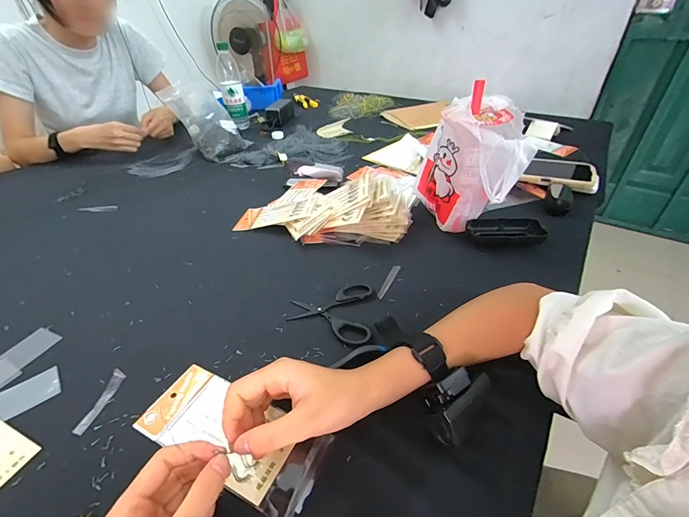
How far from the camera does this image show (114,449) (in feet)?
0.95

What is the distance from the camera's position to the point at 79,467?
28.0 centimetres

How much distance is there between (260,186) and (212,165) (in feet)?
0.60

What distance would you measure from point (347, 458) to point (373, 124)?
96.6 centimetres

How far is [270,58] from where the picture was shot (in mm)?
1911

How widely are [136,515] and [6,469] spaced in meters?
0.17

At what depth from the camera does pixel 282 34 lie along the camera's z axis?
213.9cm

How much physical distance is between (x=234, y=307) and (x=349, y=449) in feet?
0.74

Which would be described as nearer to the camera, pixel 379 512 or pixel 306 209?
pixel 379 512

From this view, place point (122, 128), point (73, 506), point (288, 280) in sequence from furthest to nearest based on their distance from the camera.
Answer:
point (122, 128) → point (288, 280) → point (73, 506)

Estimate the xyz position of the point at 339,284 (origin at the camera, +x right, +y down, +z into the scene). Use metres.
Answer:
(-0.007, 0.035, 0.446)

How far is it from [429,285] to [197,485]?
0.33 m

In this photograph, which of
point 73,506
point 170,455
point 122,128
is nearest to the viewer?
point 170,455

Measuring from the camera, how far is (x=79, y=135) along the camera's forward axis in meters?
0.79

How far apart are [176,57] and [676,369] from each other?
7.145ft

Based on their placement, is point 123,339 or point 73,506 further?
point 123,339

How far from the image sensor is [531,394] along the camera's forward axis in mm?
318

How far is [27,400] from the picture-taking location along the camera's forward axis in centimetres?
32.7

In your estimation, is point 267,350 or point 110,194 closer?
point 267,350

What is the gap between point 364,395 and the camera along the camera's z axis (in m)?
0.26

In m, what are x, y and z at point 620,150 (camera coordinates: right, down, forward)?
(1.395, -0.545, 1.678)

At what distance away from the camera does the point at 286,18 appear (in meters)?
2.09

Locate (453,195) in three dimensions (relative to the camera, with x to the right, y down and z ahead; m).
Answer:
(0.163, -0.095, 0.497)
